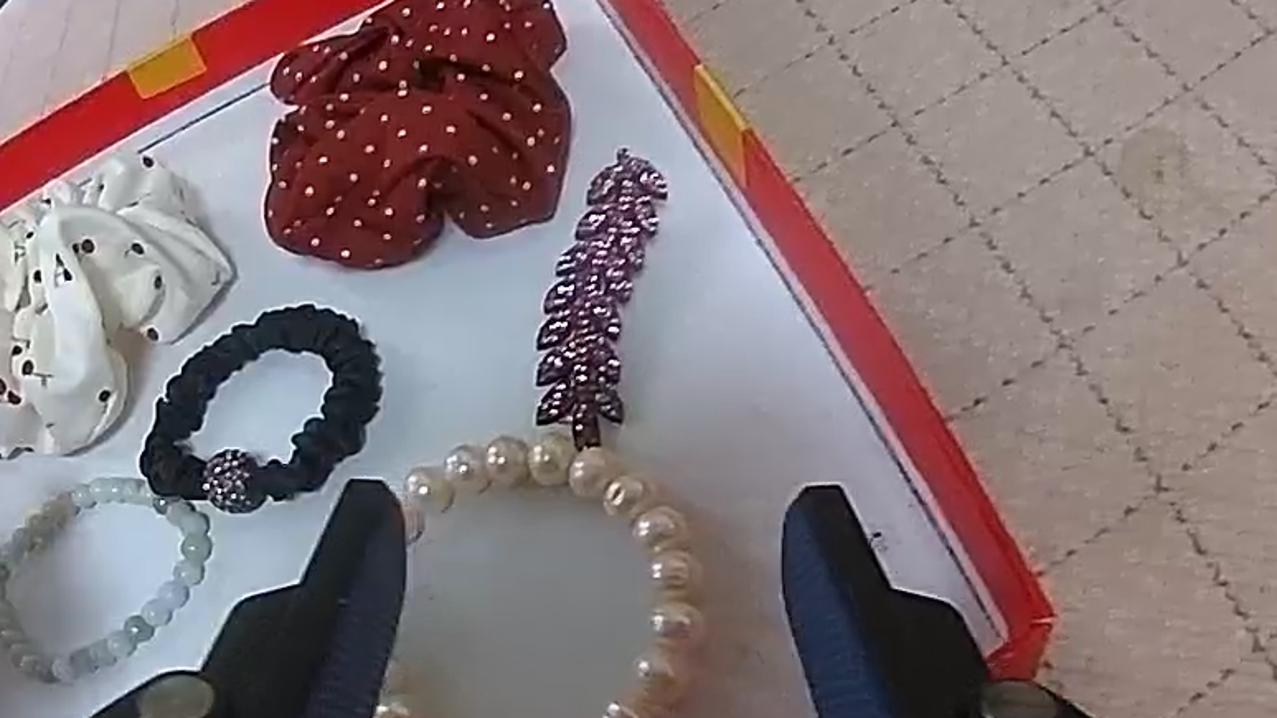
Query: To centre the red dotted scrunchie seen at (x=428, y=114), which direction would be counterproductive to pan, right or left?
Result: right
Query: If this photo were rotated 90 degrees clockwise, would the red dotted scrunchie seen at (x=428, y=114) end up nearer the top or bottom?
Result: top
